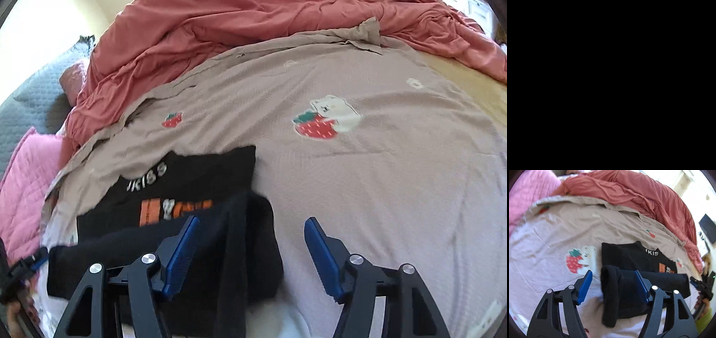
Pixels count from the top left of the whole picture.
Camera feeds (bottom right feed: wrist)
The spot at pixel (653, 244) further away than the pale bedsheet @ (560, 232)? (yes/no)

Yes.

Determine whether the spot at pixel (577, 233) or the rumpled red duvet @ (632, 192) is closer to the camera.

The spot at pixel (577, 233) is closest.

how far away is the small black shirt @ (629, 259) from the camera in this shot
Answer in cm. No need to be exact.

I'd estimate 21 centimetres.

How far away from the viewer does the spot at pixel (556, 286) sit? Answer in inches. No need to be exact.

Around 5 inches.

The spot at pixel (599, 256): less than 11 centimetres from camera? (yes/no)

No.

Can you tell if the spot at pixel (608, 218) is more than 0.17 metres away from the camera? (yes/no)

Yes.

